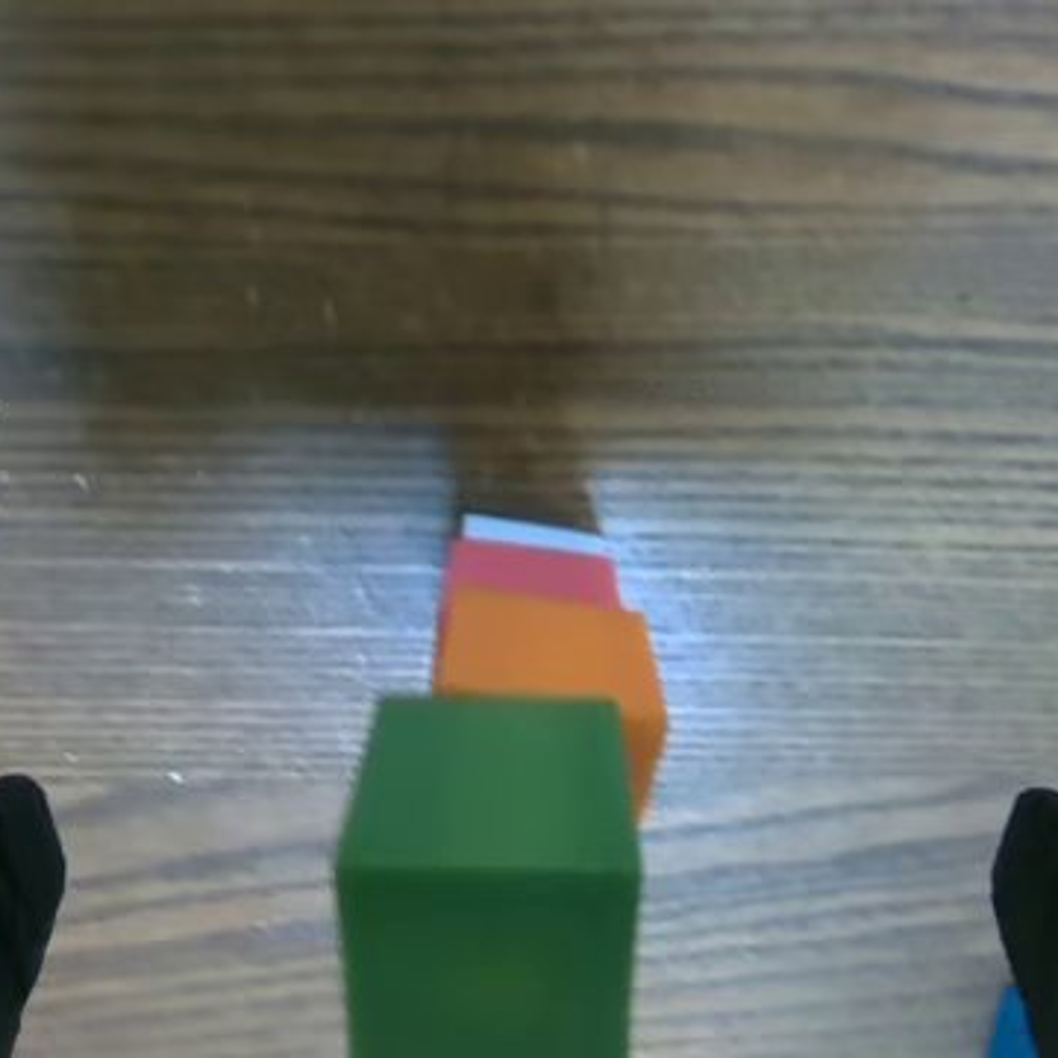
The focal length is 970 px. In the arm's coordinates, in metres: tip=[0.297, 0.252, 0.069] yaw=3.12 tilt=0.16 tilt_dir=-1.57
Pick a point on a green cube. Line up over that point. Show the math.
Green cube: at (489, 865)
Where the gripper would land: (524, 834)
Gap right in the picture ≈ -0.002 m
Gap up in the picture ≈ 0.011 m (as if seen from straight overhead; perspective puts the point's pixel below the landing spot)
Picture right, in the arm's axes = (cos(yaw), sin(yaw)) = (cos(3.12), sin(3.12)) = (-1.000, 0.022)
Picture up, in the arm's axes = (-sin(yaw), cos(yaw)) = (-0.022, -1.000)
Move = gap right × picture right + gap up × picture up = -0.002 × (-1.000, 0.022) + 0.011 × (-0.022, -1.000) = (0.002, -0.011) m
New position = tip + move = (0.297, 0.252) + (0.002, -0.011) = (0.299, 0.241) m
Distance to move = √(0.002² + (-0.011)²) = 0.011 m
Already lined up (within 0.02 m)? 0.011 < 0.02, so yes
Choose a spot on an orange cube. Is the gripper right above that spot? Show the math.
Orange cube: at (571, 674)
Where the gripper would land: (524, 834)
Gap right in the picture ≈ 0.005 m
Gap up in the picture ≈ 0.011 m
Picture right, in the arm's axes = (cos(yaw), sin(yaw)) = (cos(3.12), sin(3.12)) = (-1.000, 0.022)
Picture up, in the arm's axes = (-sin(yaw), cos(yaw)) = (-0.022, -1.000)
Move = gap right × picture right + gap up × picture up = 0.005 × (-1.000, 0.022) + 0.011 × (-0.022, -1.000) = (-0.005, -0.011) m
New position = tip + move = (0.297, 0.252) + (-0.005, -0.011) = (0.292, 0.241) m
Distance to move = √((-0.005)² + (-0.011)²) = 0.012 m
Lined up (within 0.02 m)? 0.012 < 0.02, so yes
